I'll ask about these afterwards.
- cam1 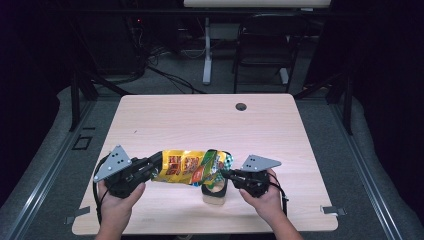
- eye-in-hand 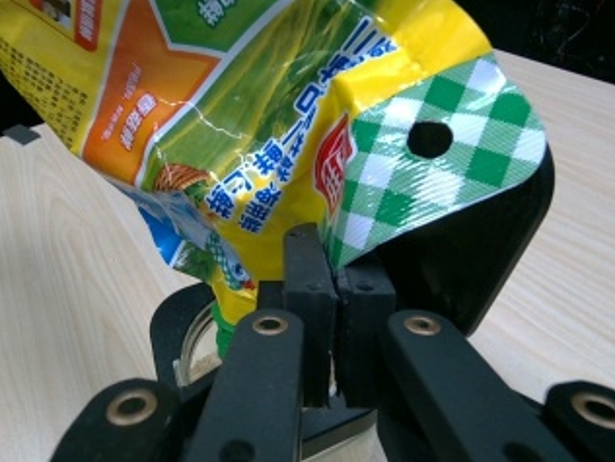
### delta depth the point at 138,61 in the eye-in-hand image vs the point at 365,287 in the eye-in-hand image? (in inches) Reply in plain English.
The distance from the camera to the point at 138,61 in the eye-in-hand image exceeds that to the point at 365,287 in the eye-in-hand image by 1.7 inches.

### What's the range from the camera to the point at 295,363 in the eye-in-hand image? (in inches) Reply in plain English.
By my estimate, the point at 295,363 in the eye-in-hand image is 2.4 inches from the camera.

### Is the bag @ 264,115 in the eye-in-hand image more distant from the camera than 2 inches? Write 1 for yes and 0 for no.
1

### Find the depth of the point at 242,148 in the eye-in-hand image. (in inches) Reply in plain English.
The distance from the camera to the point at 242,148 in the eye-in-hand image is 4.4 inches.

